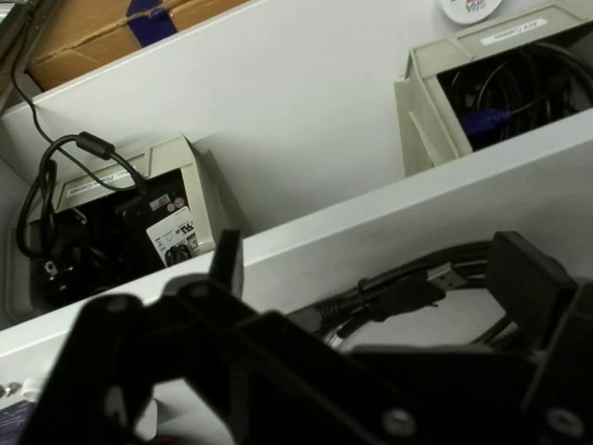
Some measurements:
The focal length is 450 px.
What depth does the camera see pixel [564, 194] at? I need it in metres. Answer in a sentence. From where the picture was taken, pixel [564, 194] is about 0.220 metres away.
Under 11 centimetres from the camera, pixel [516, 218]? no
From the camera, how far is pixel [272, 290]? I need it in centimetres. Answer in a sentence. The estimated depth of pixel [272, 290] from the camera is 23.0 centimetres.
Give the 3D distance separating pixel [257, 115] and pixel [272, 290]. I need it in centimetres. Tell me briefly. Straight-line distance, pixel [257, 115] to pixel [272, 290]: 33.2 centimetres.
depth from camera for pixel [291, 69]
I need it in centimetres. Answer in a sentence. In this image, the depth of pixel [291, 69] is roughly 49.1 centimetres.
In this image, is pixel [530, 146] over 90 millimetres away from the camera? yes
